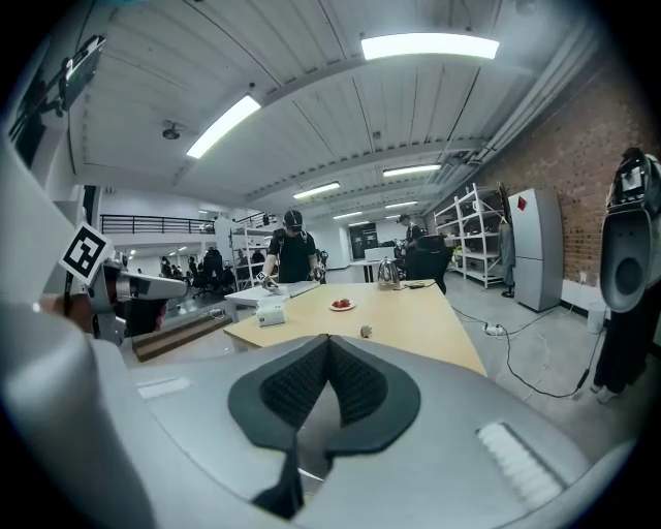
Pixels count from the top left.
front-most of the point at (391, 294), the point at (341, 285) = The point at (391, 294).
the point at (341, 285) ↔ the plate @ (342, 306) distance = 0.55m.
the point at (197, 332) depth estimate = 1.94m.
the plate @ (342, 306) distance to camera = 0.81m.
the point at (391, 294) → the point at (383, 222) length = 4.96m.
the point at (383, 222) or the point at (188, 279) nearer camera = The point at (188, 279).
the point at (372, 165) depth value = 3.16m.
depth reading for the point at (312, 191) = 3.40m.
